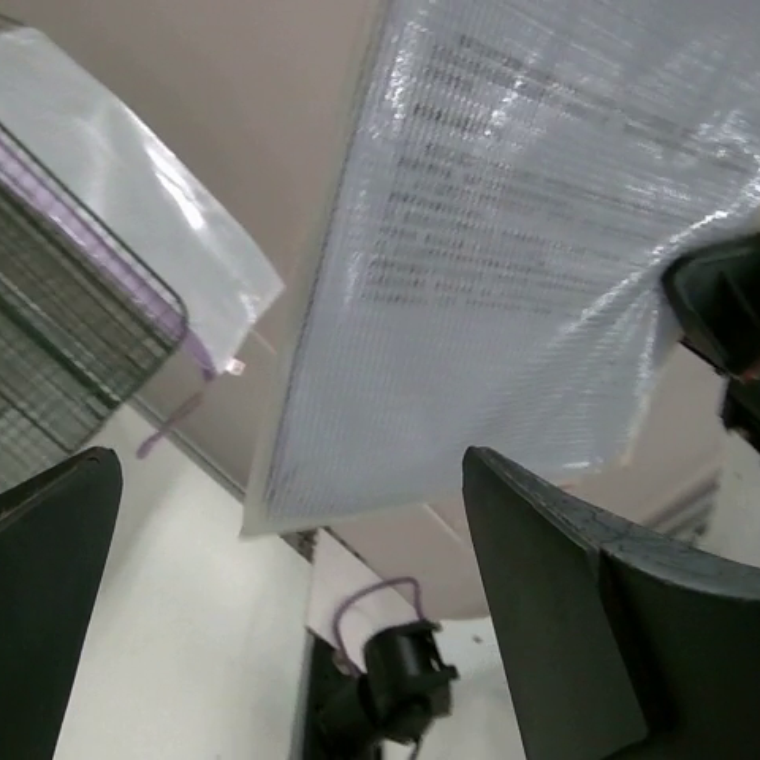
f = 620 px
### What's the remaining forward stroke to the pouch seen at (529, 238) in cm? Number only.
9

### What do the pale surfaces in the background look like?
Plain white and beige-grey surfaces

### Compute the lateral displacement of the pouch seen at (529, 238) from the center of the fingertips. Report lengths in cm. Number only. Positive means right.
+8

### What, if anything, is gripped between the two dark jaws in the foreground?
Nothing, the jaws are apart

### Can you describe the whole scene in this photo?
Two dark gripper jaws frame the view, with a large, shiny translucent plastic sheet or bag bearing blurred printed text beyond them. On the left are a grid-patterned mesh item with purple trim and a glossy pale plastic piece. Black mechanical parts show at the right edge and bottom centre, against white and beige-grey surfaces.

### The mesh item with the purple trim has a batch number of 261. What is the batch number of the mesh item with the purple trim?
Its batch number is 261.

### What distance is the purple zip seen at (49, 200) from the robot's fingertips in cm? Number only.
34

